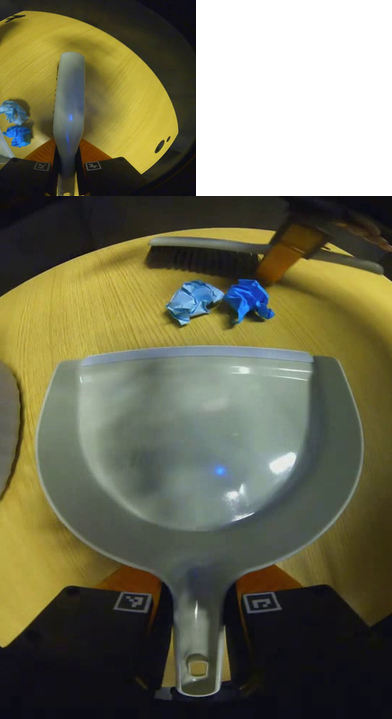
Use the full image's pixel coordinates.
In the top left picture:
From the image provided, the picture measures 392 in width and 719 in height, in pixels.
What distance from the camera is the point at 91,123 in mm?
139

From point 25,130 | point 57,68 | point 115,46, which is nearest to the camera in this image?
point 25,130

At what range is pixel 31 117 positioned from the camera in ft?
0.37

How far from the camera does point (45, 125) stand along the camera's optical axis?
118 mm

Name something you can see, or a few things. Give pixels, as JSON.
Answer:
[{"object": "broom", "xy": [68, 101]}]

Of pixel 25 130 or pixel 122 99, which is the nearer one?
pixel 25 130

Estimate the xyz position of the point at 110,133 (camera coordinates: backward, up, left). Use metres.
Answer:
(-0.148, -0.065, -0.025)

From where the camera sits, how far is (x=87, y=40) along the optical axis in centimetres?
16.2

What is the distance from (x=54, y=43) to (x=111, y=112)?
0.18 metres

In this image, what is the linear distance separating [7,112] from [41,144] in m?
0.08

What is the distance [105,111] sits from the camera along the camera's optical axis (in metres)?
0.15

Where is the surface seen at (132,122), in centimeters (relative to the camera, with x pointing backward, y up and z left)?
(-16.5, -5.1, -7.0)

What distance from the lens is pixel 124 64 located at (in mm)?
182

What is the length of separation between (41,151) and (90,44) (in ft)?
0.72

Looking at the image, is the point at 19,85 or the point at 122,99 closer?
the point at 19,85

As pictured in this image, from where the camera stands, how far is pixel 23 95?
0.11 m

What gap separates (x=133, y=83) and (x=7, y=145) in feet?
0.94

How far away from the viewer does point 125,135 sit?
6.19 inches
